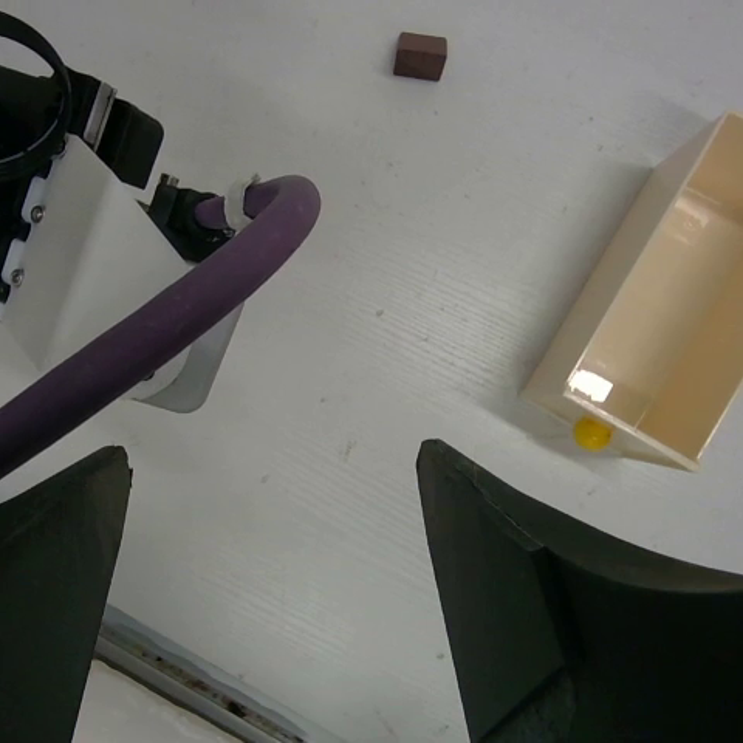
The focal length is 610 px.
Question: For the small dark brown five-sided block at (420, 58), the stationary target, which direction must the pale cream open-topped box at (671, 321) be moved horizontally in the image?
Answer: Left.

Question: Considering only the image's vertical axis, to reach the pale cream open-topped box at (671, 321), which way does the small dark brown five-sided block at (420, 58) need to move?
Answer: Down.

